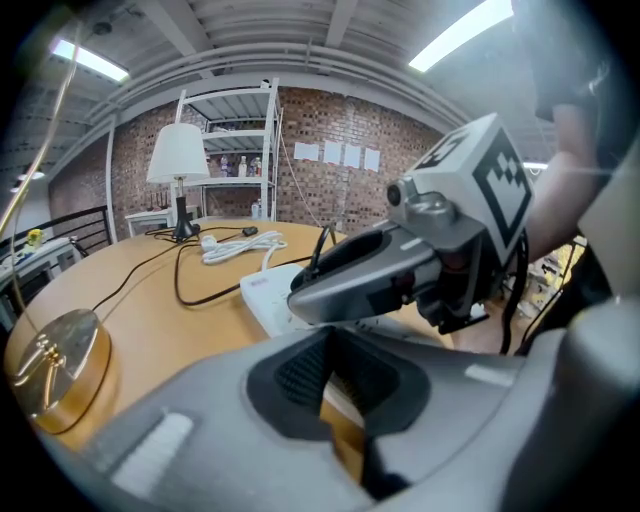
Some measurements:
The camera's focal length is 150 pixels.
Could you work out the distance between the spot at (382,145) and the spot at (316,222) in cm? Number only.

137.4

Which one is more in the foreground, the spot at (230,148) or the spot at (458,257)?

spot at (458,257)

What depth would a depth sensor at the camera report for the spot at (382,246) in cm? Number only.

11.0

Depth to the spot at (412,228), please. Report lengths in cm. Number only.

10.7

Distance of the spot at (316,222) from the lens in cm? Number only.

190.7

